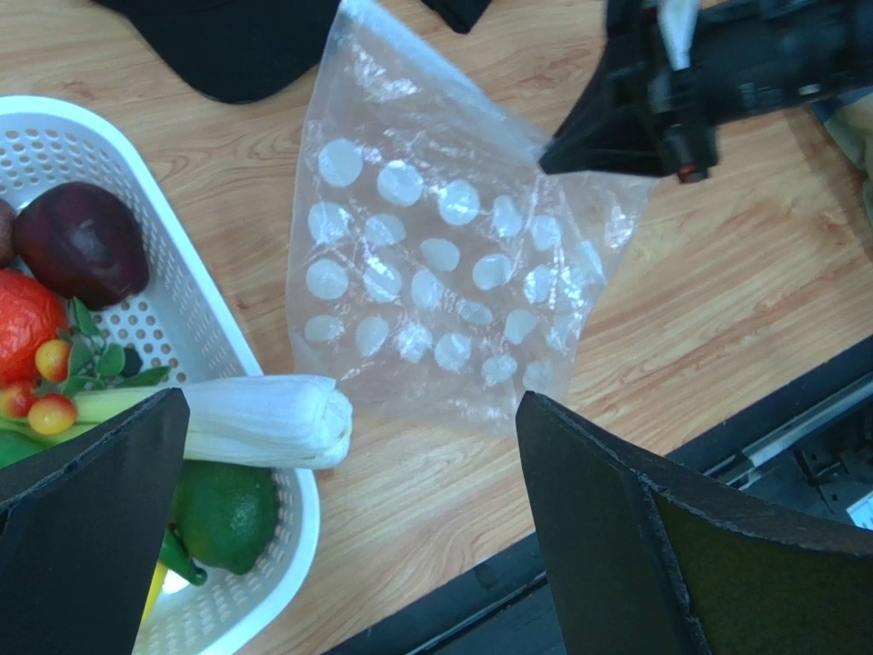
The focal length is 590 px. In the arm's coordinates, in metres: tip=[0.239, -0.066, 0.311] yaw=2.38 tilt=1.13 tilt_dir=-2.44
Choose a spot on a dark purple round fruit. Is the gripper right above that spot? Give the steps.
Dark purple round fruit: at (77, 237)
Spot straight below the gripper: (287, 442)
Offset right in the image ~ -0.129 m
Offset up in the image ~ 0.125 m
Image right, in the arm's axes = (cos(yaw), sin(yaw)) = (cos(2.38), sin(2.38)) = (-0.724, 0.690)
Image up, in the arm's axes = (-sin(yaw), cos(yaw)) = (-0.690, -0.724)
Move = offset right * image right + offset up * image up = -0.129 * (-0.724, 0.690) + 0.125 * (-0.690, -0.724) = (0.007, -0.180) m
Target = tip + move = (0.239, -0.066) + (0.007, -0.180) = (0.246, -0.246) m
Distance to move = sqrt(0.007**2 + (-0.180)**2) = 0.180 m
Lined up (within 0.02 m)? 0.180 >= 0.02, so no
